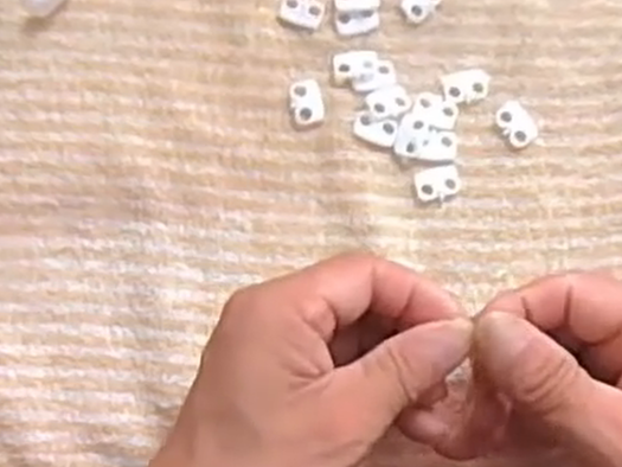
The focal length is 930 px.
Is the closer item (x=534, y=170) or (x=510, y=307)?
(x=510, y=307)

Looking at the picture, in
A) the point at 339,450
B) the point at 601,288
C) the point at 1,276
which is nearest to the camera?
the point at 339,450

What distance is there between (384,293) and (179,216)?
0.105 meters

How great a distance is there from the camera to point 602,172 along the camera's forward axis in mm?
405

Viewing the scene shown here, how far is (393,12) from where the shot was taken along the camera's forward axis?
0.408 meters

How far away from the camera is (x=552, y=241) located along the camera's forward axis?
1.304 feet

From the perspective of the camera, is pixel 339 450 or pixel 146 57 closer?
pixel 339 450

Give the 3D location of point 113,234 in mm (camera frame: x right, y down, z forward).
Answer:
(-80, 0, 376)

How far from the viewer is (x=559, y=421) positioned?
300 millimetres

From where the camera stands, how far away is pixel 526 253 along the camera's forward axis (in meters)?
0.396

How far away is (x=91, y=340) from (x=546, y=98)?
216 millimetres

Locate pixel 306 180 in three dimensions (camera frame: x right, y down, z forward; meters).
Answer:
(-0.002, -0.021, 0.390)

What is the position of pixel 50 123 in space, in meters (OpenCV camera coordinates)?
(-0.107, -0.045, 0.384)

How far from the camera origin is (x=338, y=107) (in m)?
0.396

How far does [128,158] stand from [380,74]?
0.111 meters

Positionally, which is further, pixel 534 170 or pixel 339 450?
pixel 534 170

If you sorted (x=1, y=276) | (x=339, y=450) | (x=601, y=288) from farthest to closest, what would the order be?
1. (x=1, y=276)
2. (x=601, y=288)
3. (x=339, y=450)

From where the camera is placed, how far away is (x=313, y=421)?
28.9 centimetres

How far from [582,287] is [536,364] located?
34 mm

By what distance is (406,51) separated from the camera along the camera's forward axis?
406 millimetres

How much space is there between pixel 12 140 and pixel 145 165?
0.055 m

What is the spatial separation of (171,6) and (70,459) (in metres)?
0.192

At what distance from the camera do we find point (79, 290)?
1.213ft
